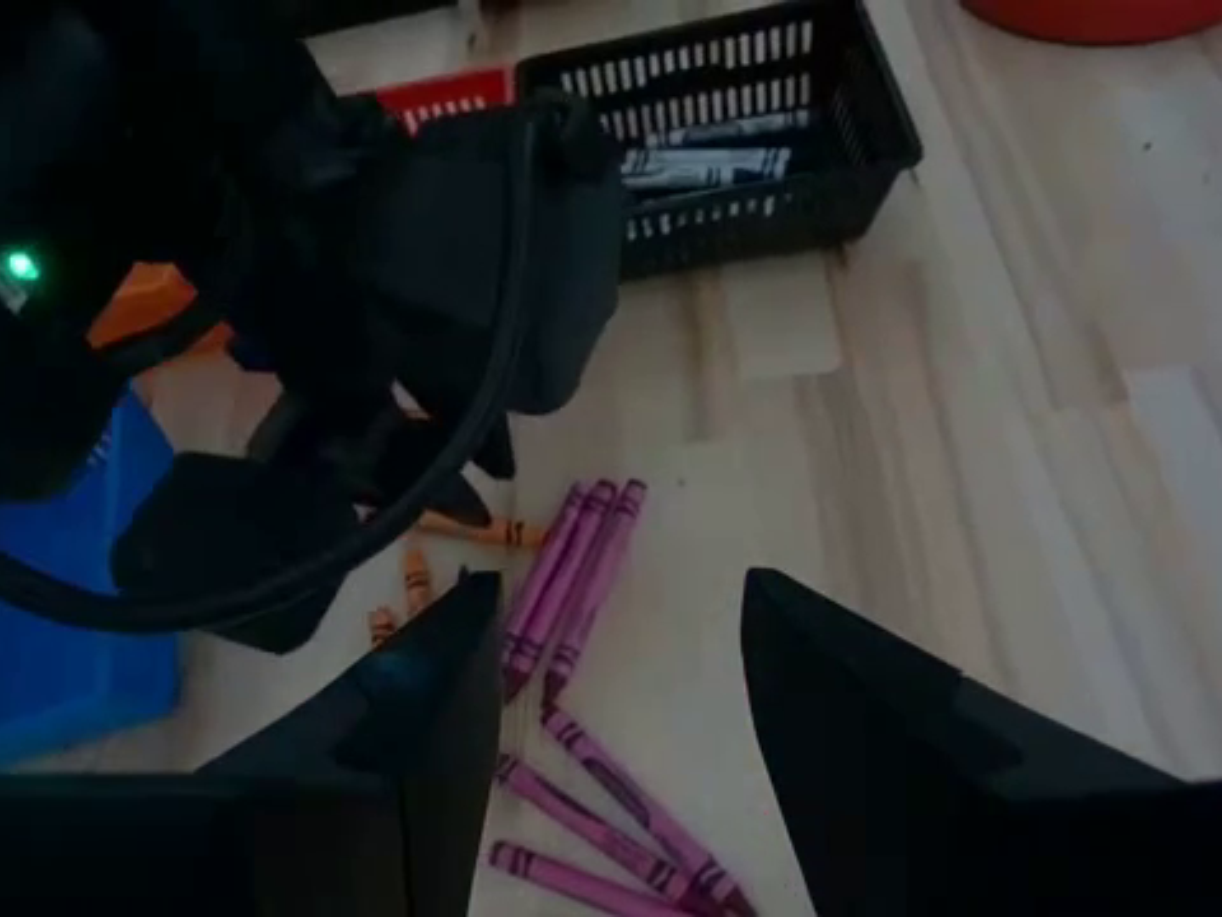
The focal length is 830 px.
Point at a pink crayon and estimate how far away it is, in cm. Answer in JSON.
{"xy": [594, 584], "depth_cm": 30.2}
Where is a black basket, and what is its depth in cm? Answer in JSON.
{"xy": [790, 54], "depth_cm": 37.9}
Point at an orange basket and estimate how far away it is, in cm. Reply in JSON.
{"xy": [159, 294], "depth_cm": 36.4}
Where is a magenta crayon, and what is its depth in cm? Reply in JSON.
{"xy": [650, 813], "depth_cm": 26.2}
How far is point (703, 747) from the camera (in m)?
0.272
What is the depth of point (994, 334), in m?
0.325
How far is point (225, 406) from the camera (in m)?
0.389
